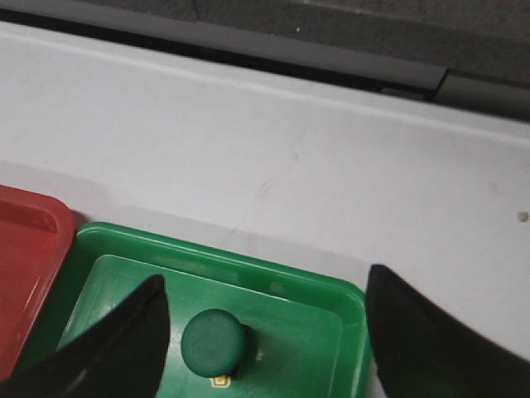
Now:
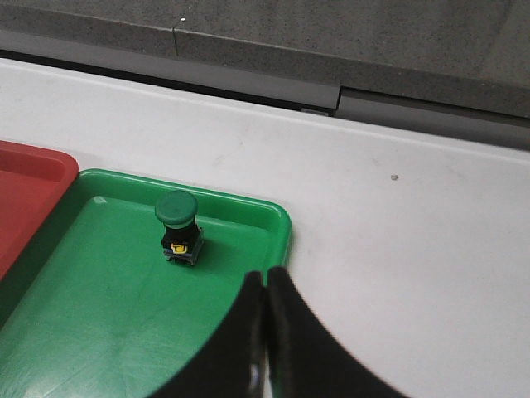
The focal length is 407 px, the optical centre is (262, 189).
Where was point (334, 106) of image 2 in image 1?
[433, 87]
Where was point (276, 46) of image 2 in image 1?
[355, 10]
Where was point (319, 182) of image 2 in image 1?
[412, 225]
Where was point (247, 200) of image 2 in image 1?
[309, 277]
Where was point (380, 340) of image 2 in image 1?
out of view
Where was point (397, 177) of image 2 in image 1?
[526, 215]
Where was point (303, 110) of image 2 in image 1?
[385, 91]
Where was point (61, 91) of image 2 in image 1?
[45, 69]
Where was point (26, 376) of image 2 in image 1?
out of view
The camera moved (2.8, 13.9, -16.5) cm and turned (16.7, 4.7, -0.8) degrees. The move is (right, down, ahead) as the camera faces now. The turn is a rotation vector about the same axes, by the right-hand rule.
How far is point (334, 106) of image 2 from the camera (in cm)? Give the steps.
Match in image 1: (433, 87)
Lens distortion: small
Without the rotation = (433, 87) rotated by (-16.7, -4.7, 0.8) degrees = (391, 211)
Disparity in y = 211 - 106 = 105 px
Pixels from centre = 211 - 189 = 22 px
Depth = (focal length · move down - pixels from centre · move ahead) / disparity = (407 · 13.9 - 22 · (-16.5)) / 105 = (5657.3 - (-363)) / 105 = 6020.3 / 105 = 57.3 cm
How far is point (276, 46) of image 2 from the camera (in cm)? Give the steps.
Match in image 1: (355, 10)
Lens distortion: small
Without the rotation = (355, 10) rotated by (-16.7, -4.7, 0.8) degrees = (316, 141)
Disparity in y = 141 - 46 = 95 px
Pixels from centre = 141 - 189 = -48 px
Depth = (focal length · move down - pixels from centre · move ahead) / disparity = (407 · 13.9 - (-48) · (-16.5)) / 95 = (5657.3 - 792) / 95 = 4865.3 / 95 = 51.2 cm
